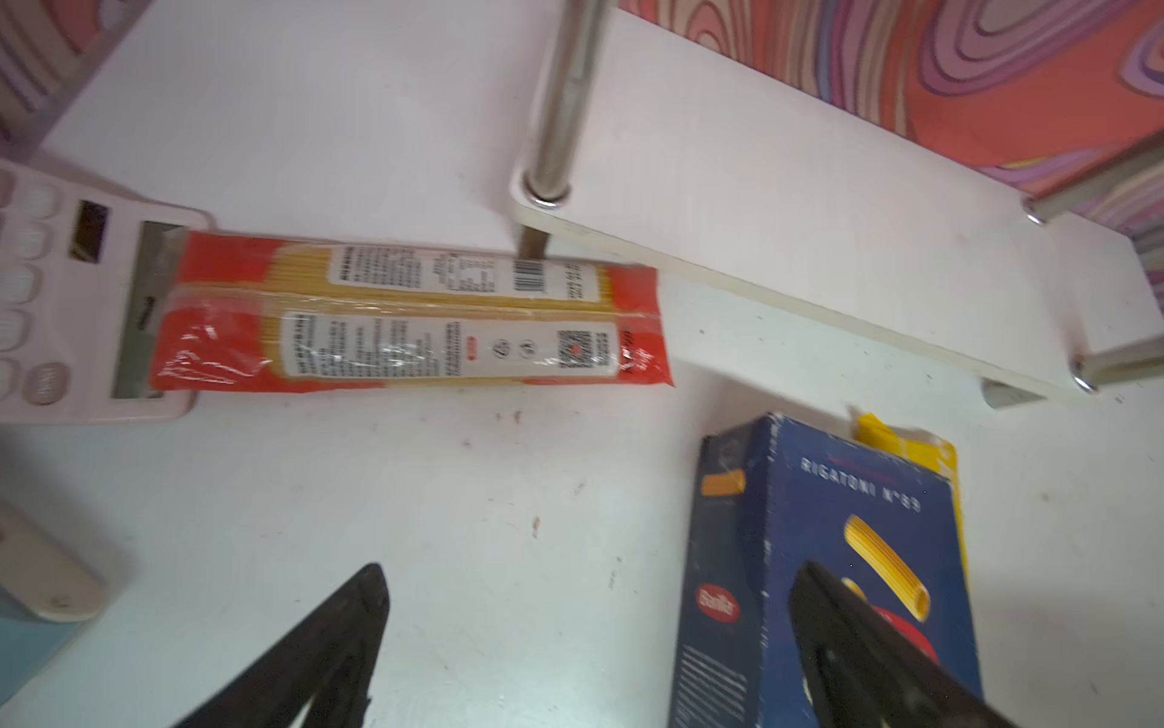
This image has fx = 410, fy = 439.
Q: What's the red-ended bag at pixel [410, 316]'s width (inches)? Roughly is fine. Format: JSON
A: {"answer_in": 3}
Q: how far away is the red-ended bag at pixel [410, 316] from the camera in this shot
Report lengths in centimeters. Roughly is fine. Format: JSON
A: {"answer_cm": 24}
